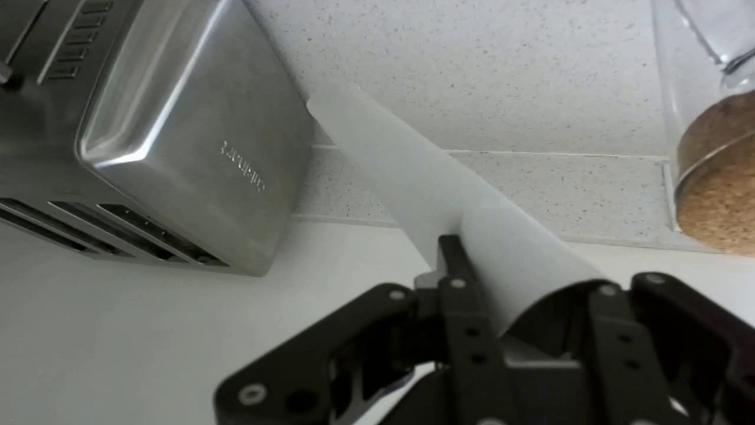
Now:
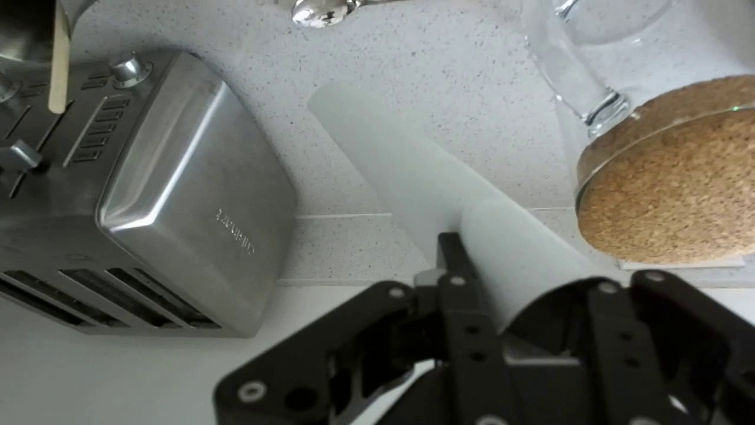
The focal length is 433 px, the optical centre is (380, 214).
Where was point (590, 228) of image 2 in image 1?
[693, 215]
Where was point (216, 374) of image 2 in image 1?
[226, 307]
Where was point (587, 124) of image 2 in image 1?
[726, 73]
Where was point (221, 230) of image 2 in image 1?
[227, 165]
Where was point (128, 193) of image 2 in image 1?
[113, 122]
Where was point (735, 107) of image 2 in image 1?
out of view
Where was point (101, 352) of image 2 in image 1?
[110, 275]
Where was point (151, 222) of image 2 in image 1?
[143, 156]
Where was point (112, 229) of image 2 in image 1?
[96, 164]
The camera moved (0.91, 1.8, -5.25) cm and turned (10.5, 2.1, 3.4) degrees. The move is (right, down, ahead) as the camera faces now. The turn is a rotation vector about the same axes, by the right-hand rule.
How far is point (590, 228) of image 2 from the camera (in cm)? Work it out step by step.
Same point in image 1: (693, 215)
Lens distortion: small
Corrected for the turn = (693, 215) rotated by (-10.5, -2.1, -3.4) degrees = (675, 276)
Parallax in x = 675 - 590 = 85 px
Pixels from centre = 675 - 380 = 295 px
Depth = (focal length * move right - pixels from centre * move ahead) / parallax = (433 * 0.91 - 295 * (-5.25)) / 85 = (394.03 - (-1548.75)) / 85 = 1942.78 / 85 = 22.9 cm
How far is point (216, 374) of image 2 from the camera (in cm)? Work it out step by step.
Same point in image 1: (226, 307)
Lens distortion: small
Corrected for the turn = (226, 307) rotated by (-10.5, -2.1, -3.4) degrees = (206, 407)
Parallax in y = 407 - 374 = 33 px
Pixels from centre = 407 - 214 = 193 px
Depth = (focal length * move down - pixels from centre * move ahead) / parallax = (433 * 1.8 - 193 * (-5.25)) / 33 = (779.4 - (-1013.25)) / 33 = 1792.65 / 33 = 54.3 cm
